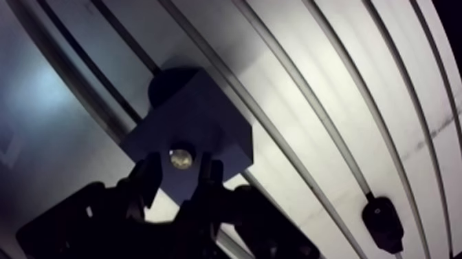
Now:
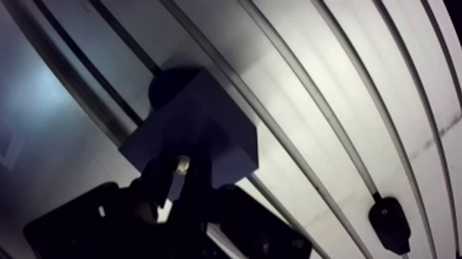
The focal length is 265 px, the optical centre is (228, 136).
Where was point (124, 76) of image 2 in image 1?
[125, 76]
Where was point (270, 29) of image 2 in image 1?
[266, 32]
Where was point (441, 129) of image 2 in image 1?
[432, 131]
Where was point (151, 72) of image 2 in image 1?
[151, 72]
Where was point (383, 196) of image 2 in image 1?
[376, 196]
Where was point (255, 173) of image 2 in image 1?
[249, 169]
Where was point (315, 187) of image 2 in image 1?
[309, 187]
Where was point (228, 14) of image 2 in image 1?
[226, 17]
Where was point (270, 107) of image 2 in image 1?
[265, 108]
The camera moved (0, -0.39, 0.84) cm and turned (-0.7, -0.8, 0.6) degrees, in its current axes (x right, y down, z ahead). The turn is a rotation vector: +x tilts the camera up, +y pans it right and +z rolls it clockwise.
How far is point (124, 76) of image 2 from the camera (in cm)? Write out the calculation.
Same point in image 1: (125, 76)
Lens distortion: too large to triangulate
Depth by eye ≈ 23.1 cm
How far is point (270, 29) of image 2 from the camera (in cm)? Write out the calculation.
Same point in image 1: (266, 32)
Lens distortion: too large to triangulate
Depth by eye ≈ 21.2 cm
